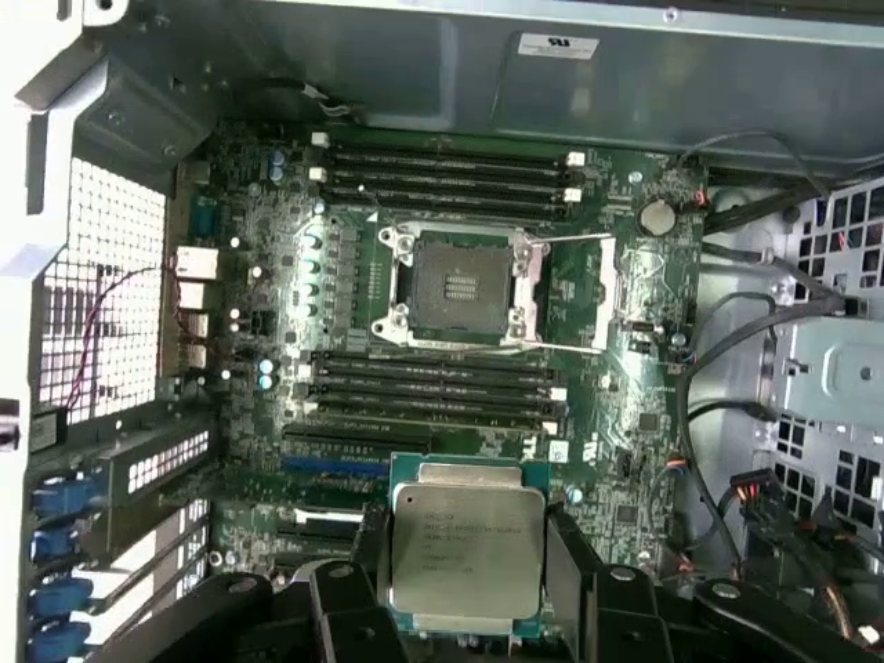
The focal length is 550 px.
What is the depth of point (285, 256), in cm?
33.3
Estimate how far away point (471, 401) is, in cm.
33.3
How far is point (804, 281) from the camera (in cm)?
31.9
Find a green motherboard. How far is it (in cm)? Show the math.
Position in the image: (462, 296)
Opposite edges: (208, 345), (672, 380)
Size in the image = √((672 − 208)² + (380 − 345)²) = 465 px
True size ≈ 28.3 cm
Distance = focal length × true size / size in the image = 550 × 28.3 / 465 = 33.5 cm
